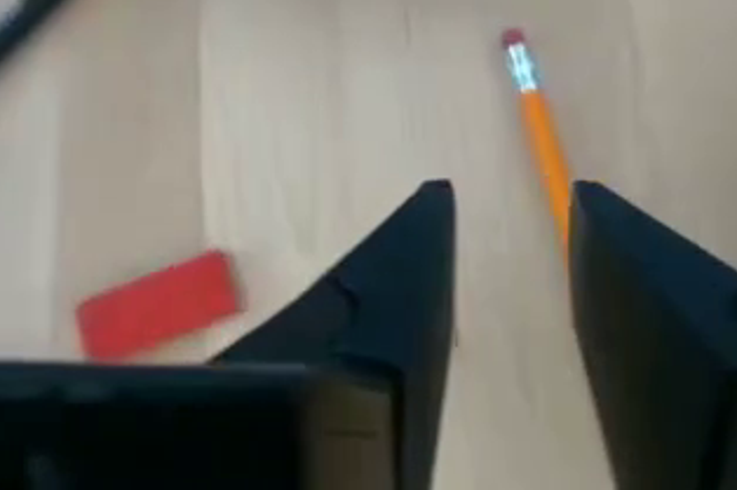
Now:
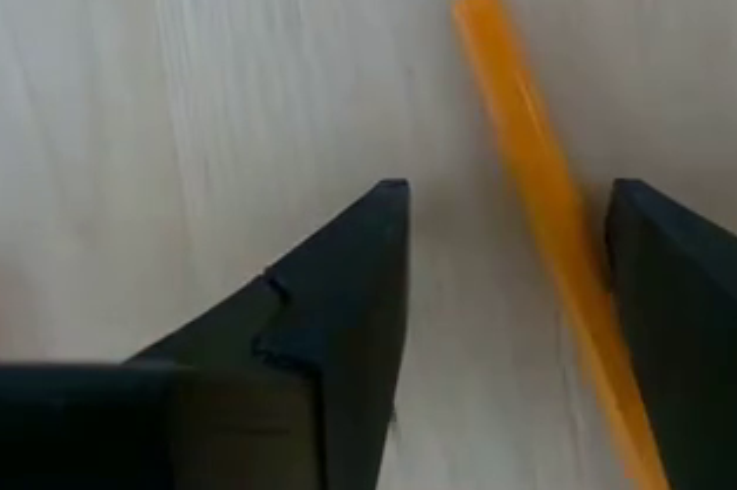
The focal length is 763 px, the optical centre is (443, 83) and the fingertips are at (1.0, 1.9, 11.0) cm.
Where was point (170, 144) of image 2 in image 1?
[352, 178]
